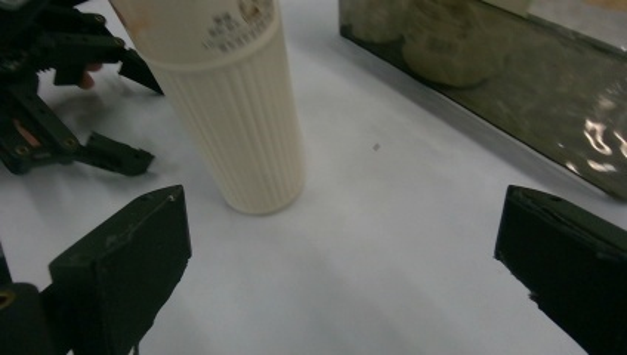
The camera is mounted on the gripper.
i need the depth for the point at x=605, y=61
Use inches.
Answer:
about 6.1 inches
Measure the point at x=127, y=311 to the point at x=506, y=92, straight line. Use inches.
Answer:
about 9.0 inches
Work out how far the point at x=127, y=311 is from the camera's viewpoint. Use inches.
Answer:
about 2.5 inches
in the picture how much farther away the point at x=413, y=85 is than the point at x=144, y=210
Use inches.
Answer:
about 7.4 inches
